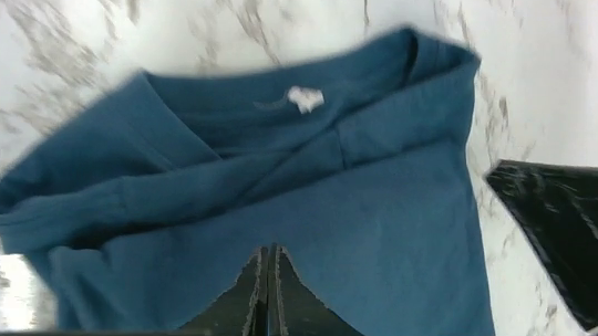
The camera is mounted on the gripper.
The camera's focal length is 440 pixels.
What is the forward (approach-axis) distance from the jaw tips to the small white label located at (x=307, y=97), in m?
0.115 m

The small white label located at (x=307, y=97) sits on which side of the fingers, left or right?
right

